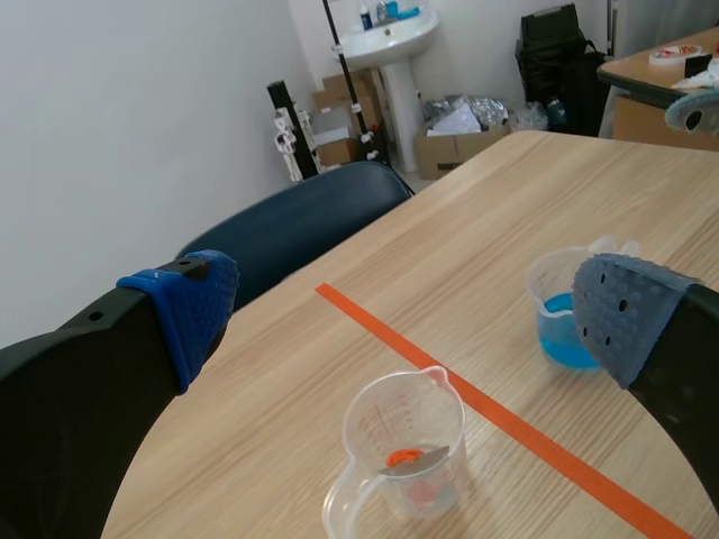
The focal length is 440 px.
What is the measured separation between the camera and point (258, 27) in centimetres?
197.8

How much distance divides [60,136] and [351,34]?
1.800 meters

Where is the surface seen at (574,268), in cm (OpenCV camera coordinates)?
(21.0, -0.9, 43.7)

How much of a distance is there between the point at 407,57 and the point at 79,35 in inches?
62.02

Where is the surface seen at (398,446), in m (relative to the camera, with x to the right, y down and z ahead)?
(0.032, 0.154, 0.402)

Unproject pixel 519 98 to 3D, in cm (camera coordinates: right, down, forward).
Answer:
(86.3, -99.3, 242.7)

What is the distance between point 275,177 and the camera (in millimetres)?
1965

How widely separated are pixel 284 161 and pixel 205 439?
1735 millimetres

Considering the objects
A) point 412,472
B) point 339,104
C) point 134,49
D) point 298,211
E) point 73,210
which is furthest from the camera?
point 339,104

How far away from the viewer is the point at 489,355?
18.19 inches

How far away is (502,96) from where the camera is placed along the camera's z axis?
2435 millimetres

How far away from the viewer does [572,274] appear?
440 millimetres

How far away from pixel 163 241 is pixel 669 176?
3.999 ft

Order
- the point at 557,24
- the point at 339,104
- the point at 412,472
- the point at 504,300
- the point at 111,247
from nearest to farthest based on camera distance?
the point at 412,472 < the point at 504,300 < the point at 111,247 < the point at 557,24 < the point at 339,104

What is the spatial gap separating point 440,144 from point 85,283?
187.5 cm

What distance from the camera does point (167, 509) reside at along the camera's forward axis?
0.420m

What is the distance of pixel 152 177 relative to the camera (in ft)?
4.184

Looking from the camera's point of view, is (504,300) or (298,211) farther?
(298,211)

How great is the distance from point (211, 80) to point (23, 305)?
105.8cm

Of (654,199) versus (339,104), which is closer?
(654,199)

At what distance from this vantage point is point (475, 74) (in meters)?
2.390

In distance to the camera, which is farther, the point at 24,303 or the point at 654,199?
the point at 24,303

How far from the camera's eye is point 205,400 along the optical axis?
0.523 metres
